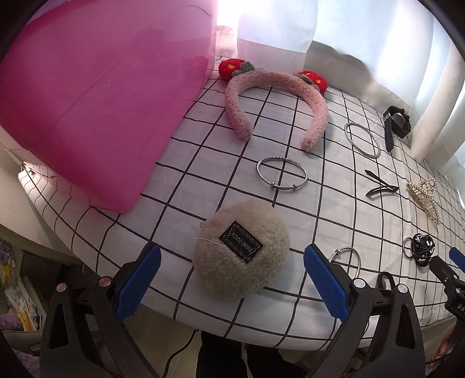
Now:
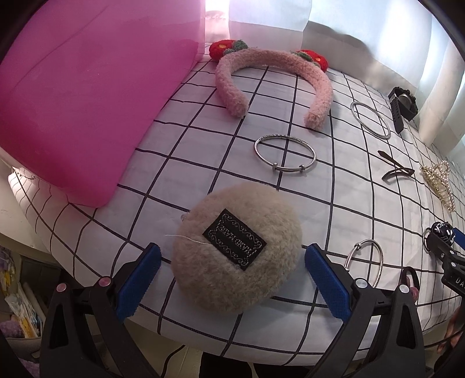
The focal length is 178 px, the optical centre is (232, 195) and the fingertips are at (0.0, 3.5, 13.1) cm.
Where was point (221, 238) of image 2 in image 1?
[231, 241]
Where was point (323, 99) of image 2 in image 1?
[318, 125]
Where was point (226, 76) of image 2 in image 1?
[234, 100]
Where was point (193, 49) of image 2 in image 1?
[204, 67]
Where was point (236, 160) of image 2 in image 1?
[241, 178]
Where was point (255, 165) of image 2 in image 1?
[256, 183]
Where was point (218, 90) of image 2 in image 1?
[227, 112]
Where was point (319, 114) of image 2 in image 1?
[313, 140]
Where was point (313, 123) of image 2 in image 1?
[307, 147]
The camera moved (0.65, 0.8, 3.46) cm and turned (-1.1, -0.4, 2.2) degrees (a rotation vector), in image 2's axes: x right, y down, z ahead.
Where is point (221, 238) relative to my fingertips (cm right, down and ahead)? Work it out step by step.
Match in image 1: (231, 241)
Lens distortion: small
With the camera's turn undone = (231, 241) rotated by (1.1, 0.4, -2.2) degrees = (234, 237)
Parallax in x = 234 - 221 = 13 px
Pixels from centre = 234 - 232 = 2 px
Depth = (focal length * move right - pixels from centre * move ahead) / parallax = (178 * 0.65 - 2 * 3.46) / 13 = (115.7 - 6.92) / 13 = 108.78 / 13 = 8.4 cm
Right of the camera = (x - centre x) * depth / focal length = (221 - 232) * 8.4 / 178 = -0.5 cm
Down from the camera = (y - centre y) * depth / focal length = (238 - 195) * 8.4 / 178 = 2.0 cm
Offset = (right, down, depth) - fingertips = (-0.5, 2.0, 8.4) - (0.0, 3.5, 13.1) = (-0.5, -1.5, -4.7) cm
Is that point where the fingertips would close? no
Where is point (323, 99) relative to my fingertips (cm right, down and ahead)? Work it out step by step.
Match in image 1: (318, 125)
Lens distortion: too large to triangulate
Depth: about 15.3 cm
Right of the camera: about 9.7 cm
Down from the camera: about -10.2 cm
Offset = (right, down, depth) - fingertips = (9.7, -10.2, 15.3) - (0.0, 3.5, 13.1) = (9.7, -13.7, 2.2) cm
Is that point where the fingertips would close? no
